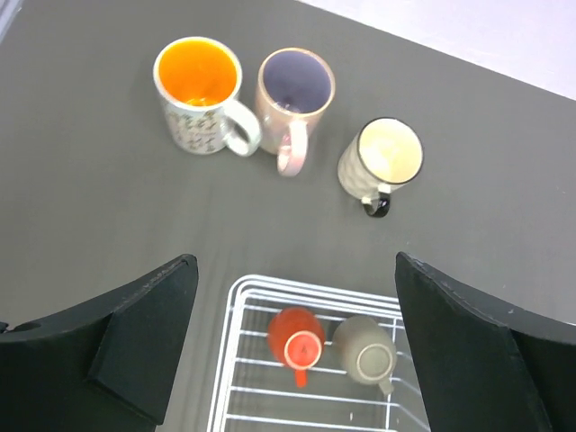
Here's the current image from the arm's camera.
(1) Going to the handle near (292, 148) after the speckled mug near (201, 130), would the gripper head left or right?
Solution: right
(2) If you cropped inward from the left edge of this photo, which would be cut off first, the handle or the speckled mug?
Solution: the speckled mug
